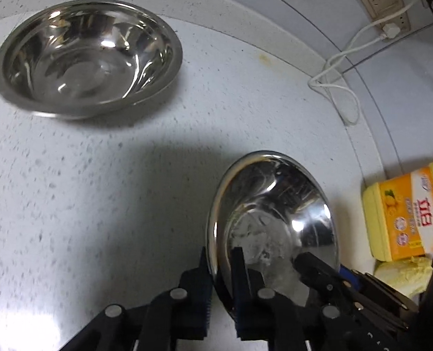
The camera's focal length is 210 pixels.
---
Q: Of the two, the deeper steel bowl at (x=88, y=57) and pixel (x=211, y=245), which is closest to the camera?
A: That's pixel (x=211, y=245).
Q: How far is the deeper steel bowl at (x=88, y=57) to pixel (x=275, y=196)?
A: About 6.7 inches apart.
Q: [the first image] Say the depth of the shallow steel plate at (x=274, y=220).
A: The shallow steel plate at (x=274, y=220) sits about 5.9 inches away.
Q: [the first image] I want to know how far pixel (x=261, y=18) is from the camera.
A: Close to 8.2 inches.
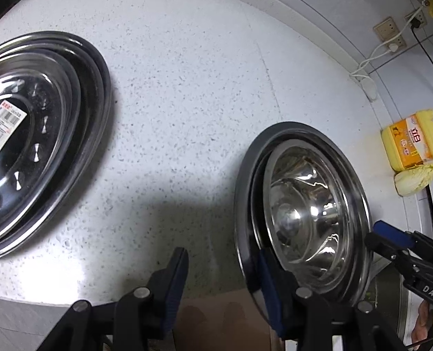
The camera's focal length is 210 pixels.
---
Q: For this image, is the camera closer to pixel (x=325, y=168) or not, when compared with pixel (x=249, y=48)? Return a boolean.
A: true
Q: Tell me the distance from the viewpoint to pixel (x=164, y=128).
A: Maybe 5.9 inches.
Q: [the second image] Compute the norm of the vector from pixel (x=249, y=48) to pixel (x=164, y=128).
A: Around 7.4 inches, point to point.
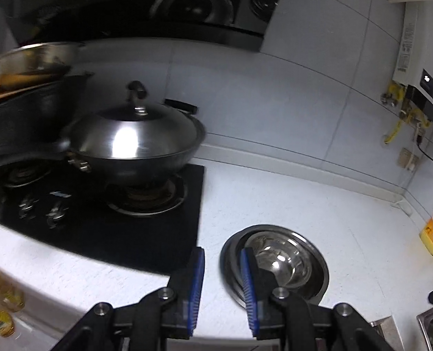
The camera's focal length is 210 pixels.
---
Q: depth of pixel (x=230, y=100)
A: Around 24.0 inches.
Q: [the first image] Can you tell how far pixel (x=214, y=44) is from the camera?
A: Maybe 7.9 inches.
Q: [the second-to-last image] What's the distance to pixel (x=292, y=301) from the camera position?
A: About 2.6 inches.
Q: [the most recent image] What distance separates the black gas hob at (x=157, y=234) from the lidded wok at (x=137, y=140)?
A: About 6.8 inches apart.
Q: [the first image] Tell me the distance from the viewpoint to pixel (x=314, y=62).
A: Somewhere near 11.9 inches.
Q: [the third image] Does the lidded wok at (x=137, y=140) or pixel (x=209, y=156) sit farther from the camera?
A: pixel (x=209, y=156)
